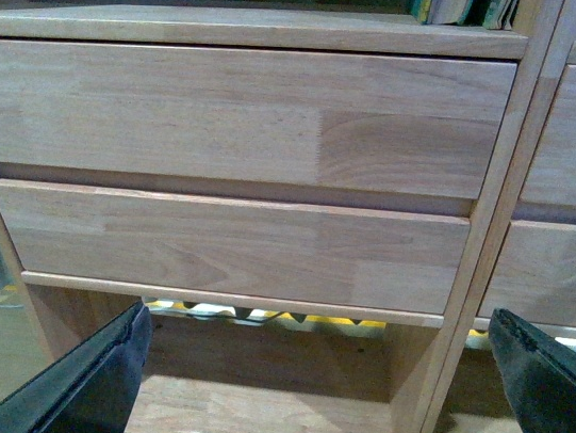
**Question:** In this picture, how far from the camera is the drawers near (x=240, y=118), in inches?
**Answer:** About 16 inches.

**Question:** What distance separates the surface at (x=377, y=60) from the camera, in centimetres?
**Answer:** It's roughly 37 centimetres from the lens.

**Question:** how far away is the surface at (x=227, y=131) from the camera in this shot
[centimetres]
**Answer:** About 42 centimetres from the camera.

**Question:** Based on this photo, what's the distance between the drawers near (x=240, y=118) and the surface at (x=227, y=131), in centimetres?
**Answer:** They're about 2 centimetres apart.

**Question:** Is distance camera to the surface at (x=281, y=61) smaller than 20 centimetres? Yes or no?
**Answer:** no

